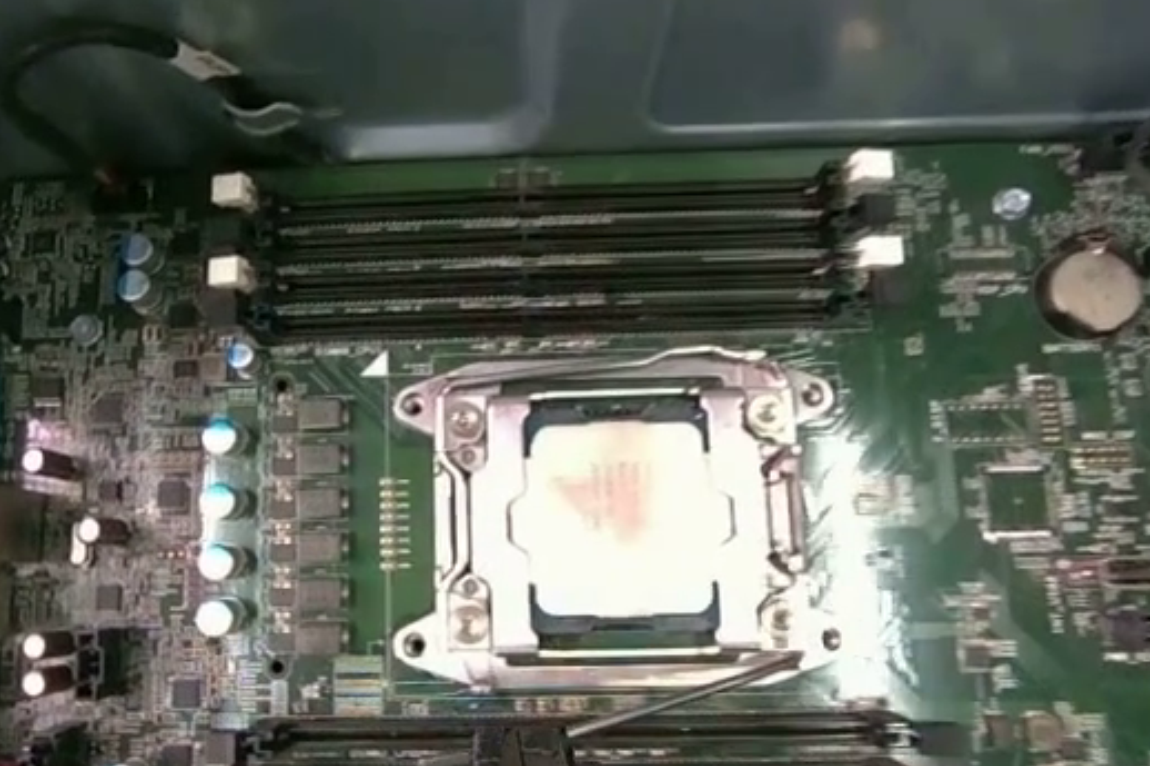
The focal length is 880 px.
Q1. How broad is the round coin battery at column 1086, row 285?
(A) 2.2 centimetres
(B) 7.6 centimetres
(C) 4.1 centimetres
A1. (A) 2.2 centimetres

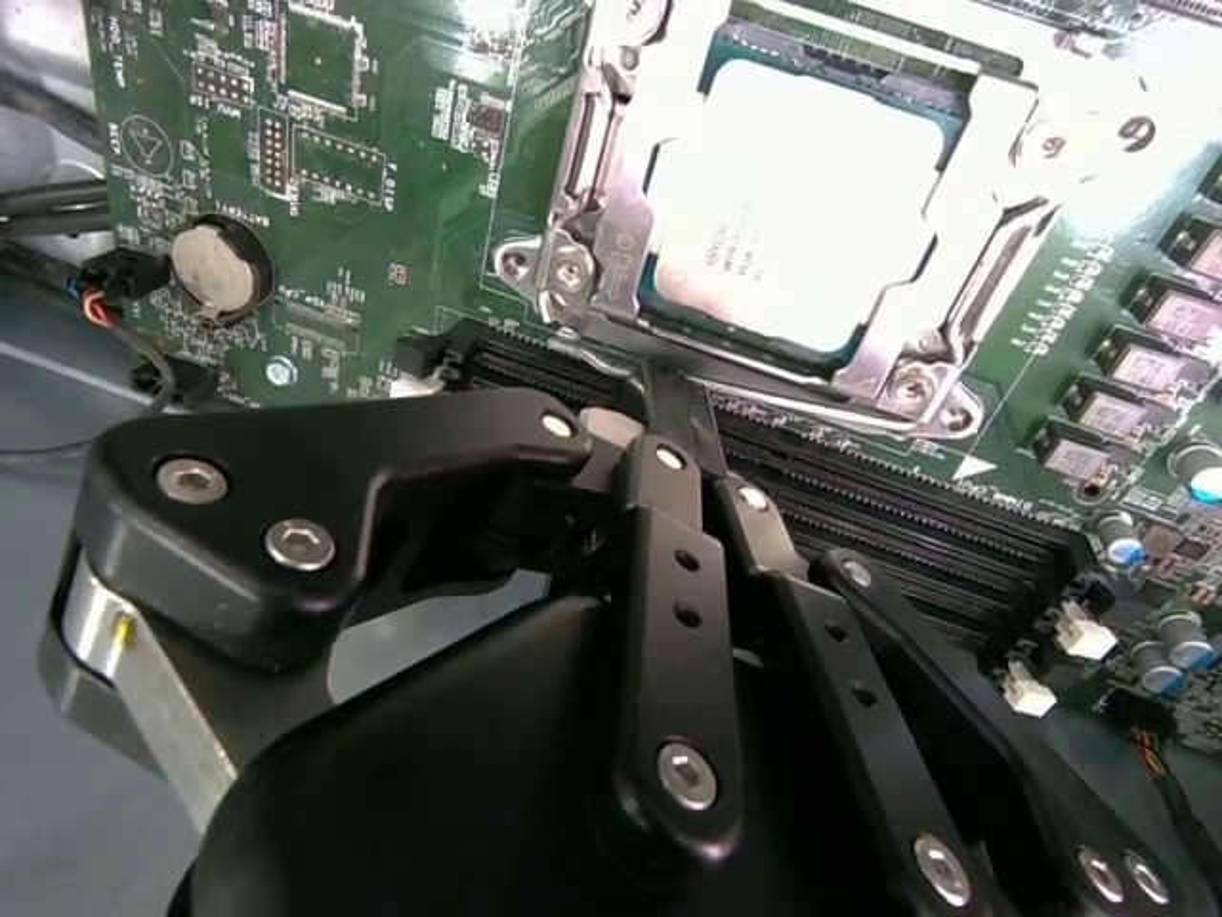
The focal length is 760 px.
Q2. How broad is the cpu at column 812, row 201?
(A) 3.1 centimetres
(B) 4.6 centimetres
A2. (B) 4.6 centimetres

